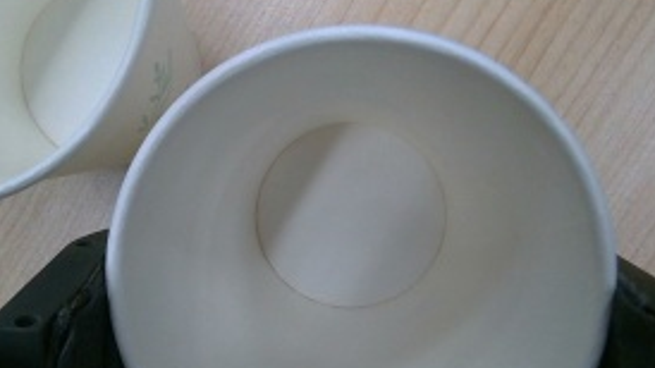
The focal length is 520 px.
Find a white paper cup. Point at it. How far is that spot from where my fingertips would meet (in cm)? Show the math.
Where the fingertips would meet: pixel (318, 260), depth ~ 11.2 cm
White paper cup: pixel (362, 249), depth ~ 14.8 cm
Forward = object depth - fingertip depth = 14.8 - 11.2 = 3.6 cm
Right of the fingertips ~ 1.6 cm
Down from the fingertips ~ -0.2 cm
Total distance = sqrt(forward**2 + right**2 + down**2) = sqrt(3.6**2 + 1.6**2 + (-0.2)**2) = 3.9 cm
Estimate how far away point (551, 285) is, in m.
0.08
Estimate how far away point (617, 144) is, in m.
0.15
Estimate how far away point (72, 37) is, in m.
0.15
